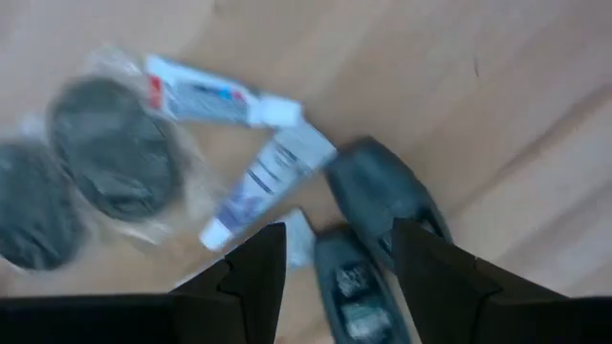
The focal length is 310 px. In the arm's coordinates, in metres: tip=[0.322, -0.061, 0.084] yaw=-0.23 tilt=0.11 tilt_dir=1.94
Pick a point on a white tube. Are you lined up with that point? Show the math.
White tube: at (298, 151)
Where the gripper would land: (334, 185)
Offset right in the picture ~ -0.022 m
Offset up in the picture ~ 0.013 m
Picture right, in the arm's axes = (cos(yaw), sin(yaw)) = (cos(-0.23), sin(-0.23)) = (0.974, -0.228)
Picture up, in the arm's axes = (-sin(yaw), cos(yaw)) = (0.228, 0.974)
Move = offset right * picture right + offset up * picture up = -0.022 * (0.974, -0.228) + 0.013 * (0.228, 0.974) = (-0.018, 0.018) m
Goal = tip + move = (0.322, -0.061) + (-0.018, 0.018) = (0.304, -0.043) m
Distance to move = sqrt((-0.018)**2 + 0.018**2) = 0.025 m
Lined up (within 0.02 m)? 0.025 >= 0.02, so no
